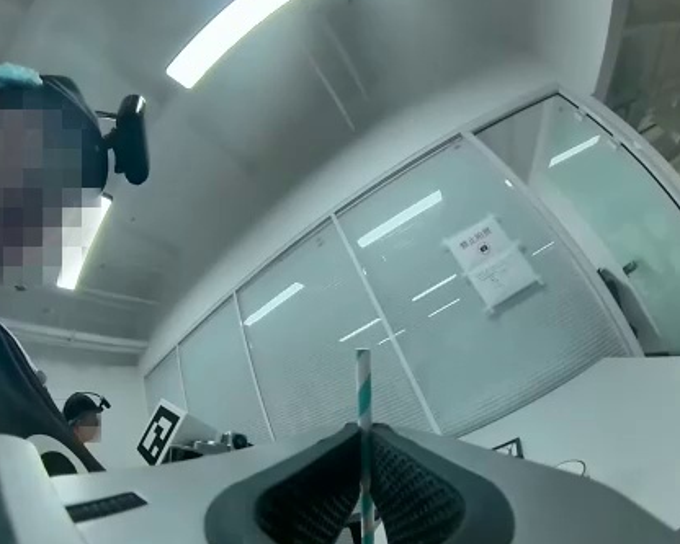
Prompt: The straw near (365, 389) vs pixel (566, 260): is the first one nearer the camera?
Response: yes

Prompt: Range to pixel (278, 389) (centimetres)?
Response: 158.6 centimetres

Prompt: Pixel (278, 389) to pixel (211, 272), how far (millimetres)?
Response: 1417 millimetres

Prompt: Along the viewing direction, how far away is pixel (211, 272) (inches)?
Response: 93.3 inches

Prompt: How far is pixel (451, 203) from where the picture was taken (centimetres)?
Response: 140.3 centimetres

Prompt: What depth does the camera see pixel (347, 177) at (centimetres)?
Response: 186.6 centimetres

